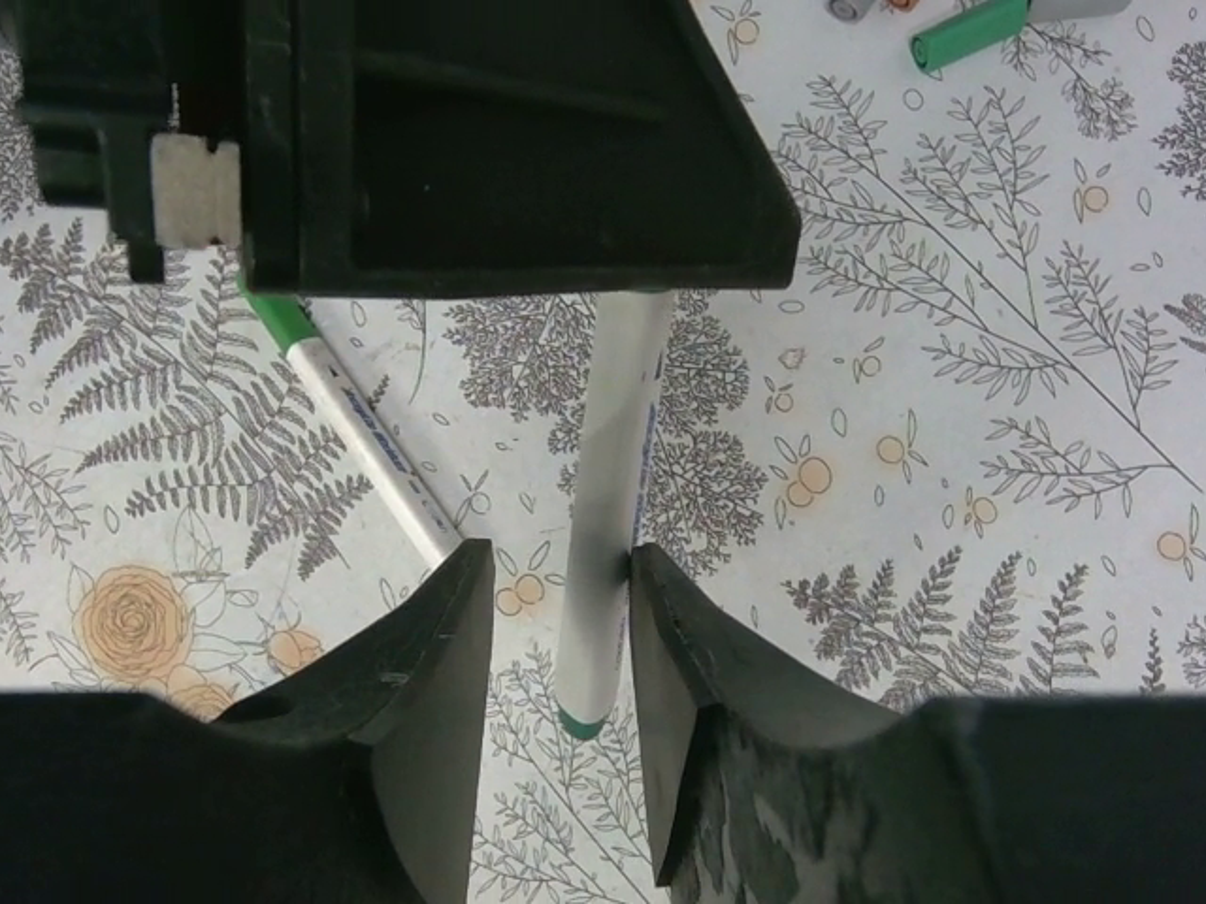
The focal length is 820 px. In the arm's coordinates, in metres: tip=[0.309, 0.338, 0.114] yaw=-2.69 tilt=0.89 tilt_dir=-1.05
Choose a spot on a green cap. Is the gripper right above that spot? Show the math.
Green cap: at (948, 38)
Spot straight below the gripper: (561, 561)
Error right in the picture ≈ 0.105 m
Error up in the picture ≈ 0.143 m
Picture right, in the arm's axes = (cos(yaw), sin(yaw)) = (cos(-2.69), sin(-2.69)) = (-0.900, -0.436)
Picture up, in the arm's axes = (-sin(yaw), cos(yaw)) = (0.436, -0.900)
Move = error right × picture right + error up × picture up = 0.105 × (-0.900, -0.436) + 0.143 × (0.436, -0.900) = (-0.032, -0.174) m
New position = tip + move = (0.309, 0.338) + (-0.032, -0.174) = (0.277, 0.164) m
Length of the move = √((-0.032)² + (-0.174)²) = 0.177 m
Lined up (within 0.02 m)? 0.177 ≥ 0.02, so no
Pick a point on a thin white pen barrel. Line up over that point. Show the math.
Thin white pen barrel: at (632, 315)
Spot straight below the gripper: (561, 561)
Error right in the picture ≈ 0.013 m
Error up in the picture ≈ 0.043 m
Picture right, in the arm's axes = (cos(yaw), sin(yaw)) = (cos(-2.69), sin(-2.69)) = (-0.900, -0.436)
Picture up, in the arm's axes = (-sin(yaw), cos(yaw)) = (0.436, -0.900)
Move = error right × picture right + error up × picture up = 0.013 × (-0.900, -0.436) + 0.043 × (0.436, -0.900) = (0.007, -0.044) m
New position = tip + move = (0.309, 0.338) + (0.007, -0.044) = (0.316, 0.294) m
Length of the move = √(0.007² + (-0.044)²) = 0.045 m
Lined up to begin with (within 0.02 m)? 0.045 ≥ 0.02, so no
